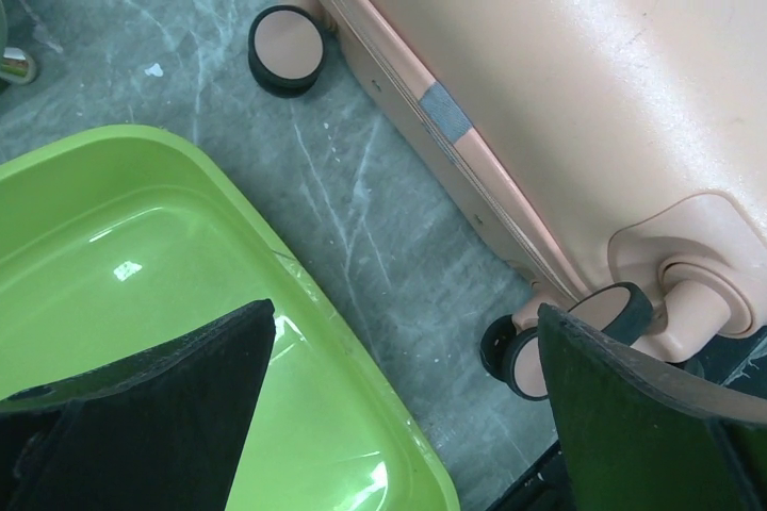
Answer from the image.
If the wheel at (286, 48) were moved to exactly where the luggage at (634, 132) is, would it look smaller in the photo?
no
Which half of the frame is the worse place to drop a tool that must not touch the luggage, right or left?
right
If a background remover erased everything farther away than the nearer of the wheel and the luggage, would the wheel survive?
no
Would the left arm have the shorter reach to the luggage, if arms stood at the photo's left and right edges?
no
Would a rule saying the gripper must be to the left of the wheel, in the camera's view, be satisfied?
no
